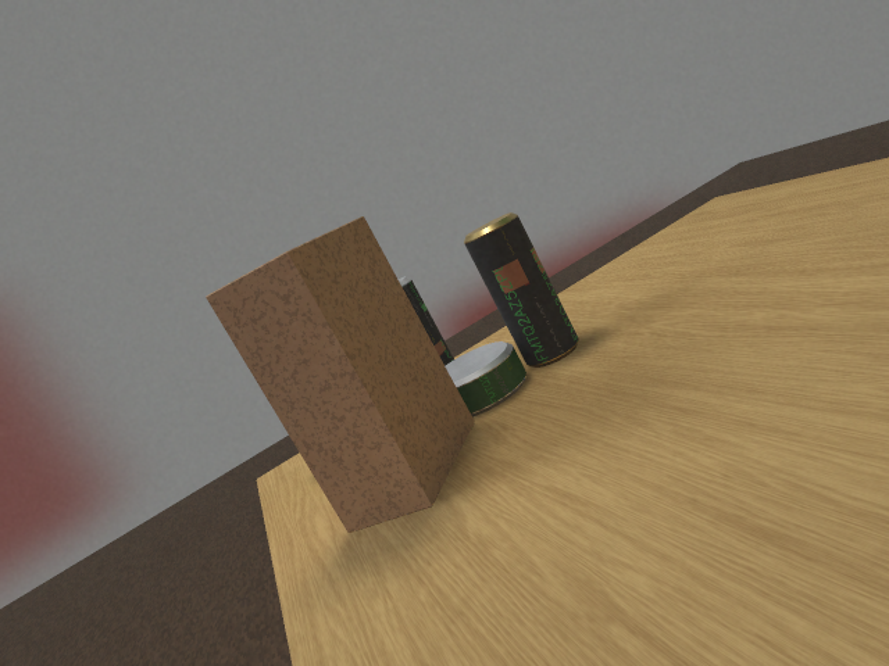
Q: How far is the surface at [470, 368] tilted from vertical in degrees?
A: 89
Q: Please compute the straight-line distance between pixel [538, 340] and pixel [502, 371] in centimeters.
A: 5
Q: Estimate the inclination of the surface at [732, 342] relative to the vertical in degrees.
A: 90
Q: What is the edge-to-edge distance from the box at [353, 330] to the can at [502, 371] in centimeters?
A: 1
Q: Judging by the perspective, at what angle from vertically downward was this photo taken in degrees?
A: 79
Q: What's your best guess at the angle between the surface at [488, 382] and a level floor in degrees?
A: 89
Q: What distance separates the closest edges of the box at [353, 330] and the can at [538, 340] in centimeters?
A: 9
